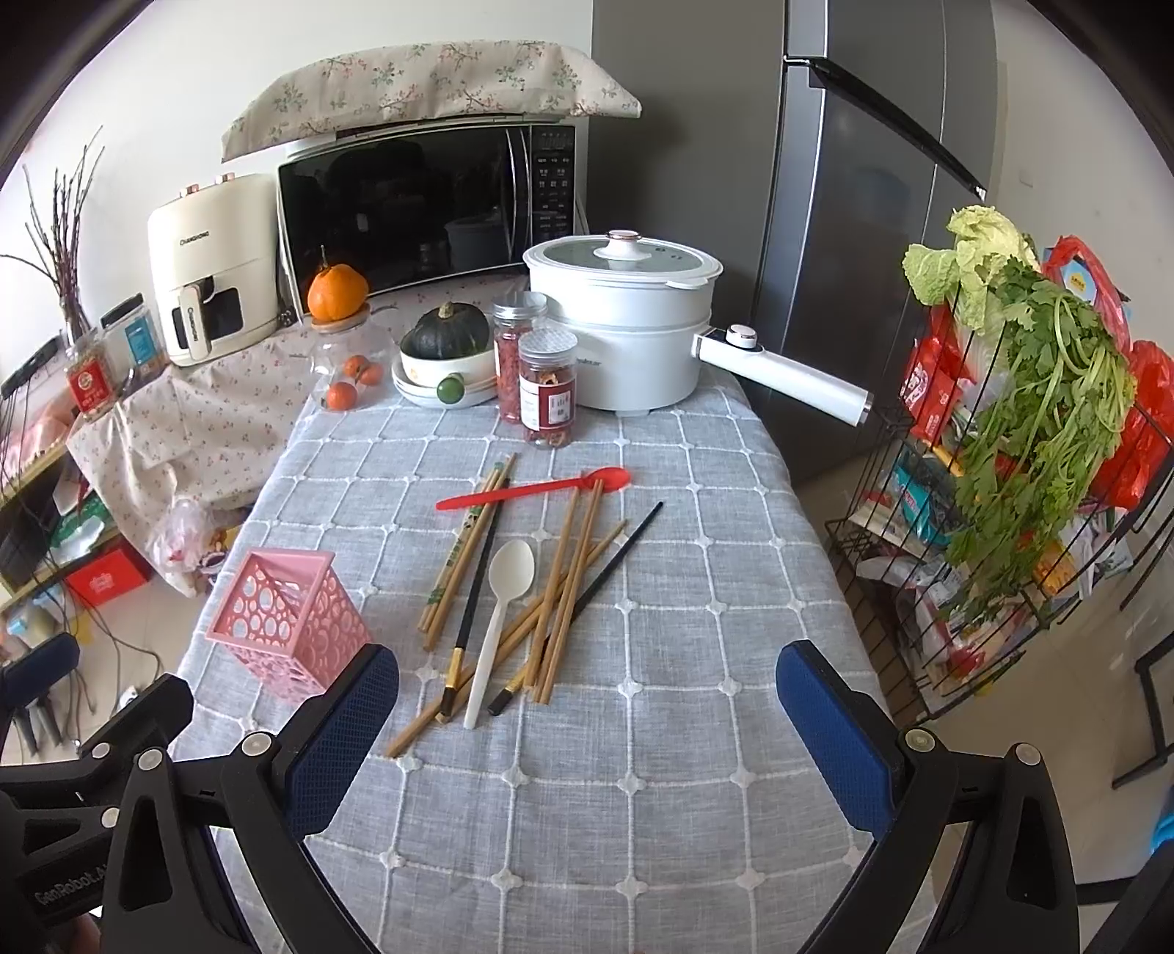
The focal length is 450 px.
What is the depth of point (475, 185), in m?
0.51
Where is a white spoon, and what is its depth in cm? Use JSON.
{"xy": [511, 571], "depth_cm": 36.2}
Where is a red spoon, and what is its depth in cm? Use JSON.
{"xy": [613, 478], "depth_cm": 44.2}
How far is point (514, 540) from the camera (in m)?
0.39
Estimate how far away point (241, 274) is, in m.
0.45
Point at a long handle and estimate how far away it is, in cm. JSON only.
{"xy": [499, 610], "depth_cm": 32.3}
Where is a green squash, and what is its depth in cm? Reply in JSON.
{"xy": [454, 329], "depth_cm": 48.8}
